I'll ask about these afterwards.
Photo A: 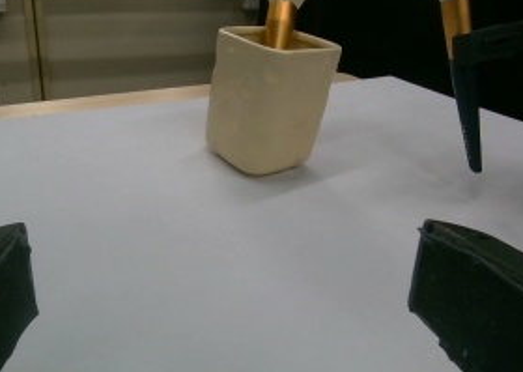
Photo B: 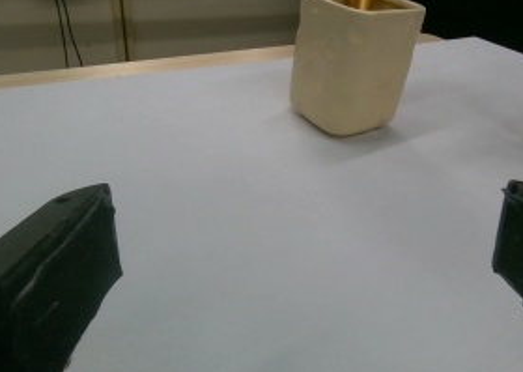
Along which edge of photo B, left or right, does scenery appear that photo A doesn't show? Left.
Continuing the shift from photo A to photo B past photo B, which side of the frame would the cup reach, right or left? Right.
